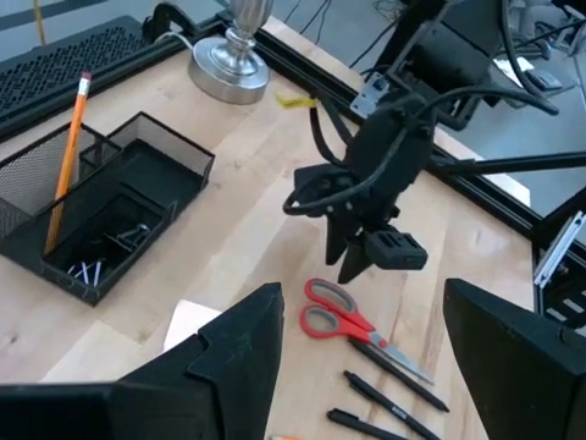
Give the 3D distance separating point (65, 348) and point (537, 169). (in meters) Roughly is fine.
0.73 m
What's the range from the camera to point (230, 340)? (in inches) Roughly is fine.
3 in
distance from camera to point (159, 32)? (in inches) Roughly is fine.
27 in
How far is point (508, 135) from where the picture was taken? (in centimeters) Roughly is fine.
287 cm
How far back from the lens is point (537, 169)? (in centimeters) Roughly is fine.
67 cm
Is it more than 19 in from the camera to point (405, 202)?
yes
